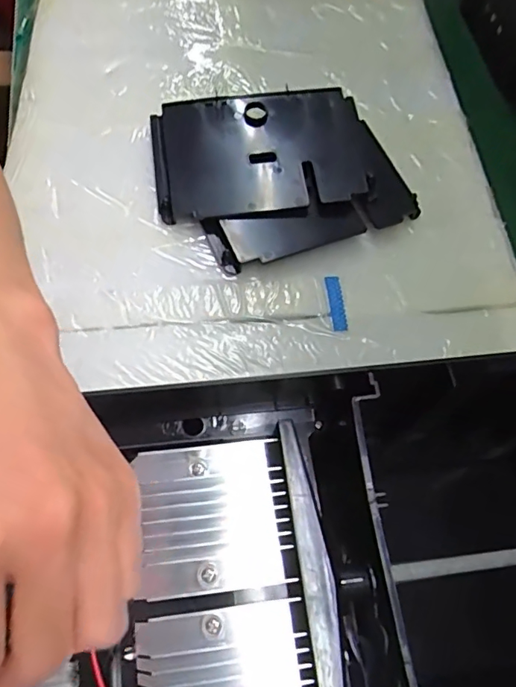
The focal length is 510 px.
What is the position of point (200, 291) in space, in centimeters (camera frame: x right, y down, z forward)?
(-4.6, -4.0, 41.4)

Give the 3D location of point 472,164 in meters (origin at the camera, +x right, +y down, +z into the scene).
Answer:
(0.201, -0.166, 0.505)

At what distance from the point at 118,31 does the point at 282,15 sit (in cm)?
17.2

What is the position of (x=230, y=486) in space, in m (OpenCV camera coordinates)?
(-0.022, 0.113, 0.393)

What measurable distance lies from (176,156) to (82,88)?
0.131 m

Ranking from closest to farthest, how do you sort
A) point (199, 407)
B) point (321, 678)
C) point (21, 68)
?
point (321, 678) → point (199, 407) → point (21, 68)

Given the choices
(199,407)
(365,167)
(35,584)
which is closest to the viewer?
(35,584)

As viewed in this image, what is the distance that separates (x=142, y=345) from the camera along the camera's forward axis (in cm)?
39.7

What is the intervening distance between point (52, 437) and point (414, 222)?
1.275ft

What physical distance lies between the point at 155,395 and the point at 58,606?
10.9cm

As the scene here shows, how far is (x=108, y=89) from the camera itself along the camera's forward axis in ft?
1.676

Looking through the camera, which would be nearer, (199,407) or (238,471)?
(199,407)

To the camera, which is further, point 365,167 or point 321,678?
point 365,167

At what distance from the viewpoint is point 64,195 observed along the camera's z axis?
0.454 m

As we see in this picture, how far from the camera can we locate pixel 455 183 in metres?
0.487

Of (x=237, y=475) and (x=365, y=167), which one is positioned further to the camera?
(x=365, y=167)

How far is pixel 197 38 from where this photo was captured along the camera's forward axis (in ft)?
1.843

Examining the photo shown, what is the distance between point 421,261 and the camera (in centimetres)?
44.1

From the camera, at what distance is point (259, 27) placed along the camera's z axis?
613 mm

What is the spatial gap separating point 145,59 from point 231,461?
420 millimetres

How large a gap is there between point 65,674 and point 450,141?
20.56 inches

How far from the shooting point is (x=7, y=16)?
112.3 centimetres

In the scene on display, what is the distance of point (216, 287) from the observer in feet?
1.373
